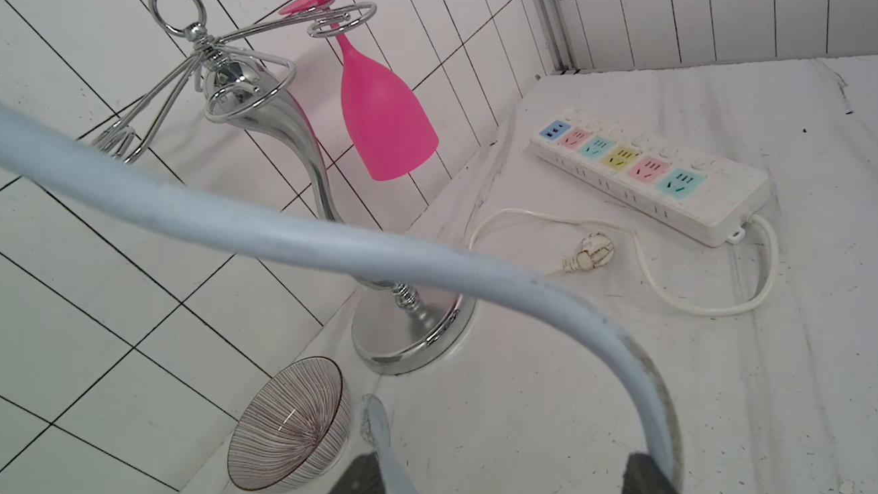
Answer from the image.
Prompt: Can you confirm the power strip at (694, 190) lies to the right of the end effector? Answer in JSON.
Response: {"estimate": true}

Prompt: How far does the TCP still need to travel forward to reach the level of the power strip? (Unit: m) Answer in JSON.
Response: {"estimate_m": 0.321}

